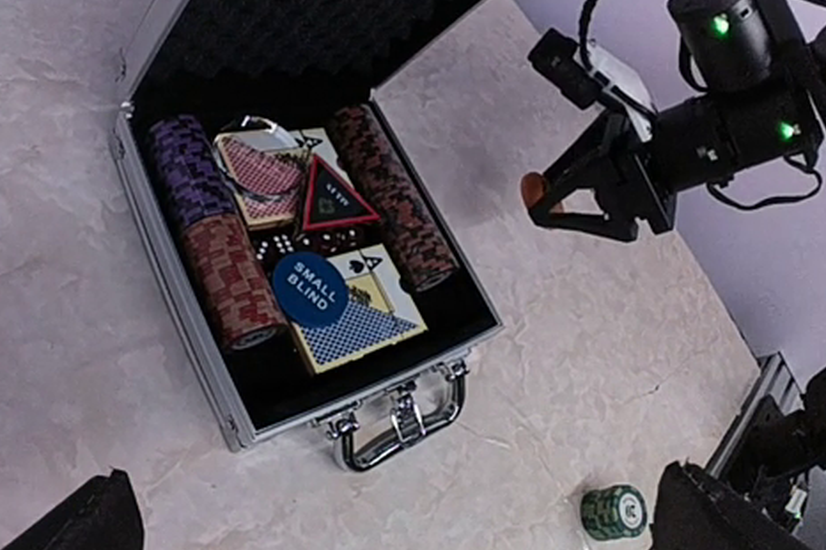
Is the separation between the red-black triangle marker at pixel (332, 206) and the tool tip below 0.1 m? Reply YES or NO. Answer: NO
